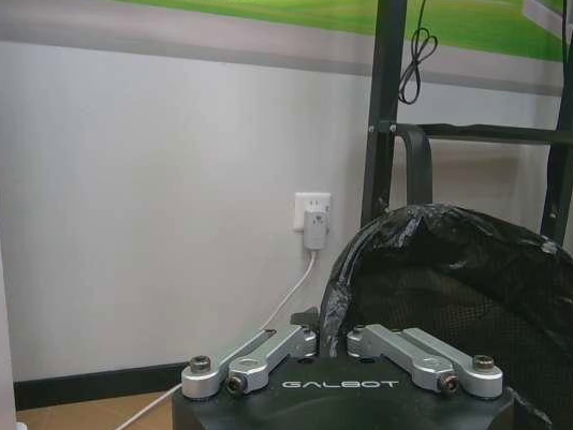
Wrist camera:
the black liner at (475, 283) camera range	0.280 meters
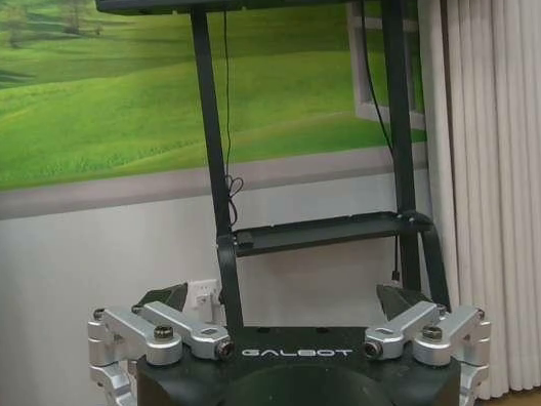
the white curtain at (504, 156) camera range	1.103 meters
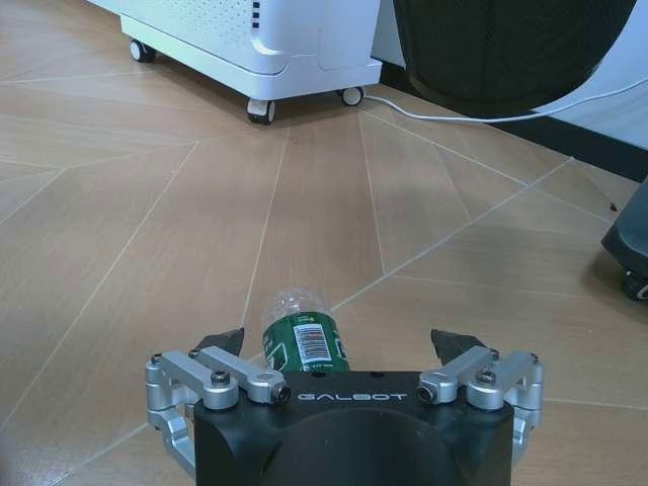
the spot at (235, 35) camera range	0.657 meters
